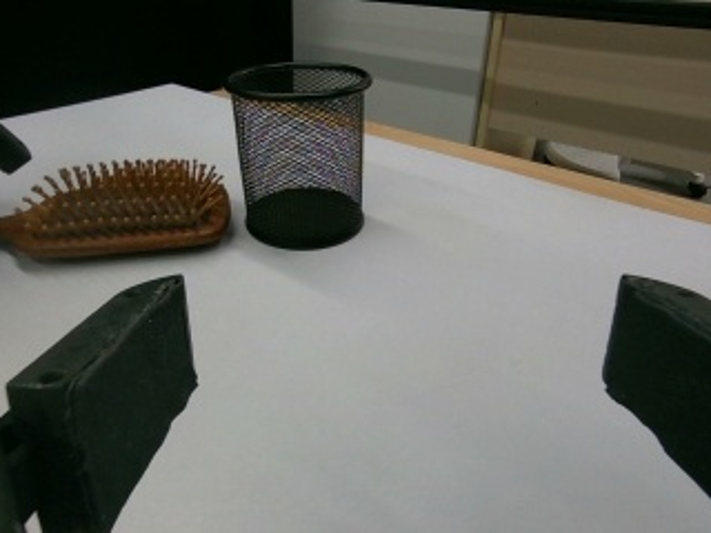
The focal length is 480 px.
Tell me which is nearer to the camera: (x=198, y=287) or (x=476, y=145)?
(x=198, y=287)

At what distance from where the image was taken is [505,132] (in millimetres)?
1590

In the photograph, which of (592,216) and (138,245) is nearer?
(138,245)

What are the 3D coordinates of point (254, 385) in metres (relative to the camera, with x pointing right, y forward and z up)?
(-0.045, 0.213, -0.053)

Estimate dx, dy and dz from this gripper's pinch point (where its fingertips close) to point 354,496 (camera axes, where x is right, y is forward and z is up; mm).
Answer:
(-9, 58, -75)

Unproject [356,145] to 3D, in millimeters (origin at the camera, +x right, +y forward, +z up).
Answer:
(1, 295, 74)

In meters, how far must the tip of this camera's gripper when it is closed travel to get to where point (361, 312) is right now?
0.146

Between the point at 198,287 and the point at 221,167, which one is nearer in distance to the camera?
the point at 198,287

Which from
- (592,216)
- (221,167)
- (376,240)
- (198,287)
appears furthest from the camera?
(221,167)

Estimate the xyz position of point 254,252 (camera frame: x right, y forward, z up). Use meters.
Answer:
(-0.064, 0.307, 0.009)

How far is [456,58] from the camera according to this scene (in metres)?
1.431

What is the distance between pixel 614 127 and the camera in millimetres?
1301

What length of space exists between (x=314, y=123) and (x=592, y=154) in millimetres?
1844

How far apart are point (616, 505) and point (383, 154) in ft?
1.156

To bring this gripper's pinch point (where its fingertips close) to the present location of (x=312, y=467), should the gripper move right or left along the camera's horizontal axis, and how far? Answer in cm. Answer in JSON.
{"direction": "left", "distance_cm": 2.5}

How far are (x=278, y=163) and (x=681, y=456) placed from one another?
24.1 cm

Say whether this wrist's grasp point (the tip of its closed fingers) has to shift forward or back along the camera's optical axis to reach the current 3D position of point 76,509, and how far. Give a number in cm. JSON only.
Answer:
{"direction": "back", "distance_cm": 5.0}

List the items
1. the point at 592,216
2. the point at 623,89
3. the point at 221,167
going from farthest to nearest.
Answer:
the point at 623,89
the point at 221,167
the point at 592,216

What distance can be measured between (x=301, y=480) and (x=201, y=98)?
55.5 centimetres

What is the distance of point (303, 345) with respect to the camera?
236mm

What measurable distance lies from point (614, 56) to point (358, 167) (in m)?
1.219

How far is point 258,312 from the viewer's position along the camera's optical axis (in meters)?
0.256

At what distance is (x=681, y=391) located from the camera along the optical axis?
8.1 cm

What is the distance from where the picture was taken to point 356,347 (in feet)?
0.768

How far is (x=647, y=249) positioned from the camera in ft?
1.038

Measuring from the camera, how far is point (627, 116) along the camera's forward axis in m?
1.268

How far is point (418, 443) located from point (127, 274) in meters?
0.197
